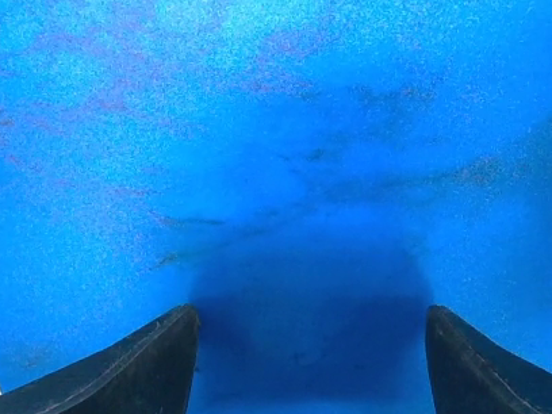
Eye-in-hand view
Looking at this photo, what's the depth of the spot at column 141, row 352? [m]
Approx. 0.108 m

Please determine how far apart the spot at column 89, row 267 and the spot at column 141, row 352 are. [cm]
Approx. 5.0 cm

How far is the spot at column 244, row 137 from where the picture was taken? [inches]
Approx. 5.5 in

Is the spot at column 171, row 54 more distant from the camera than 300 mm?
No

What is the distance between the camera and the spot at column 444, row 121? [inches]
Approx. 5.3 in

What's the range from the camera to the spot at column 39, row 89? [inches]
Approx. 5.5 in

